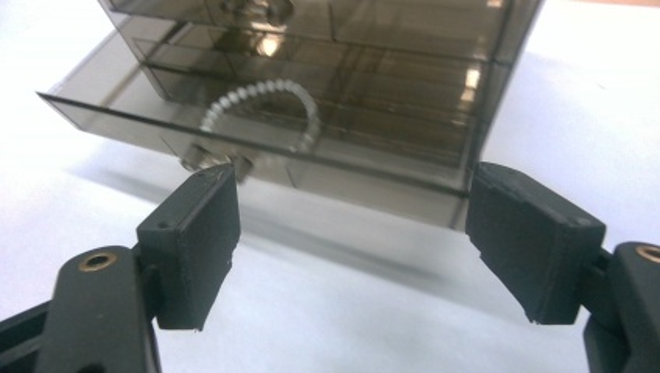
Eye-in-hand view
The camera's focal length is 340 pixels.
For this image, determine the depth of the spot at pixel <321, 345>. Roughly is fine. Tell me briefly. Looks like 15 cm.
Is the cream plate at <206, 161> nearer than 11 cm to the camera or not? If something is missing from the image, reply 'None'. None
